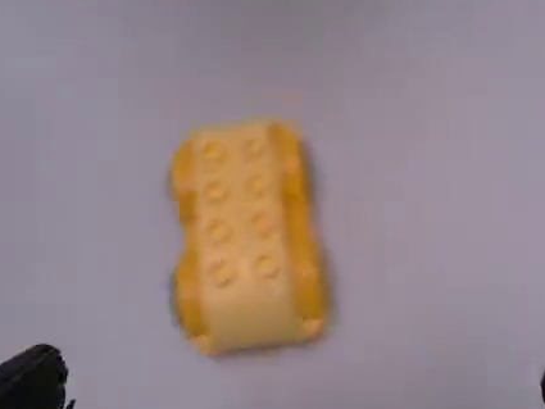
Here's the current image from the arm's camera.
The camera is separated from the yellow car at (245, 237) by 18.3 centimetres.
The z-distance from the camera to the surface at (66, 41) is 27.8 centimetres.
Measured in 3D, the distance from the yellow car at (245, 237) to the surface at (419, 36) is 14.5 centimetres.
